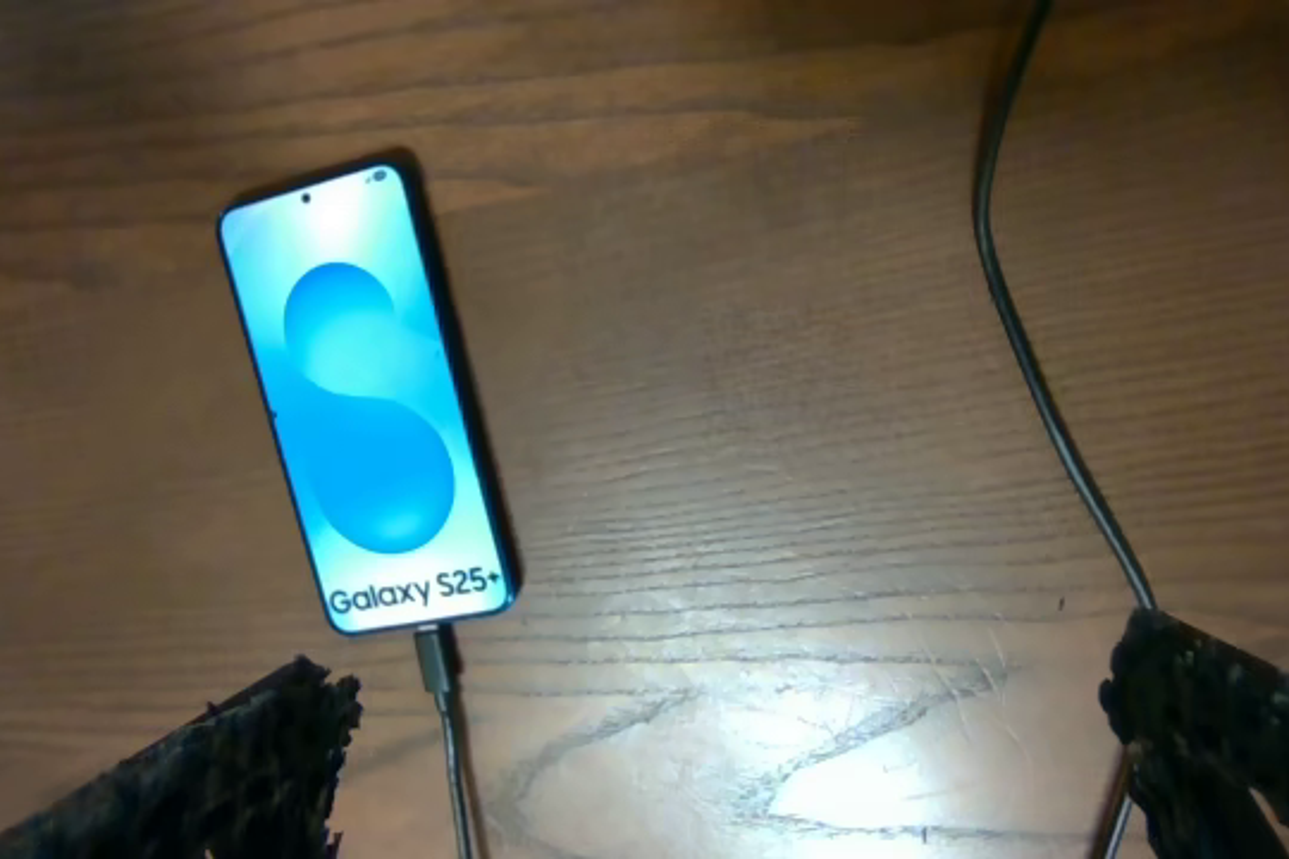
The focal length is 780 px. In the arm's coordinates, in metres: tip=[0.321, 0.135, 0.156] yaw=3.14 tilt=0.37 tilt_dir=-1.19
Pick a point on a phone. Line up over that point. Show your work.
Phone: at (368, 430)
Where the gripper would land: (768, 486)
Offset right in the image ≈ -0.138 m
Offset up in the image ≈ 0.018 m
Image right, in the arm's axes = (cos(yaw), sin(yaw)) = (cos(3.14), sin(3.14)) = (-1.000, 0.002)
Image up, in the arm's axes = (-sin(yaw), cos(yaw)) = (-0.002, -1.000)
Move = offset right × image right + offset up × image up = -0.138 × (-1.000, 0.002) + 0.018 × (-0.002, -1.000) = (0.138, -0.018) m
New position = tip + move = (0.321, 0.135) + (0.138, -0.018) = (0.459, 0.117) m
Distance to move = √(0.138² + (-0.018)²) = 0.139 m
Lined up before moving (within 0.02 m)? 0.139 ≥ 0.02, so no
